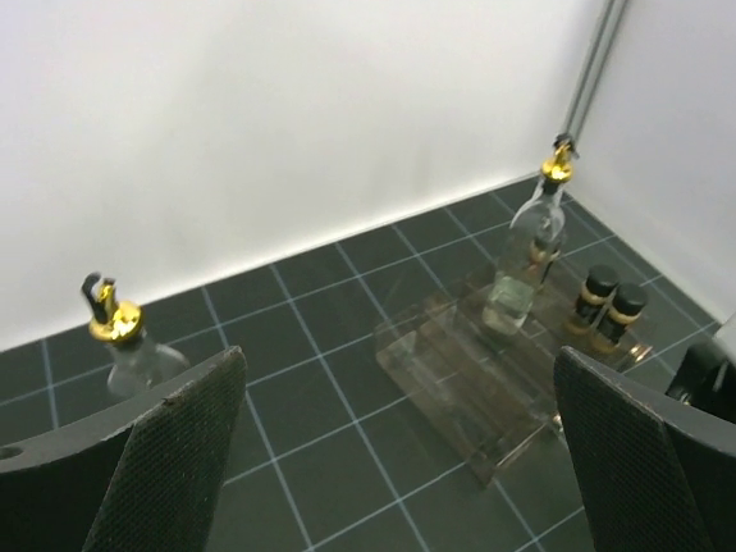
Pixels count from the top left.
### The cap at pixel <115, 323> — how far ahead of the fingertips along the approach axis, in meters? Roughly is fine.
~0.14 m

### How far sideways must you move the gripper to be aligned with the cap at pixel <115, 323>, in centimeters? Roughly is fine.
left 21 cm

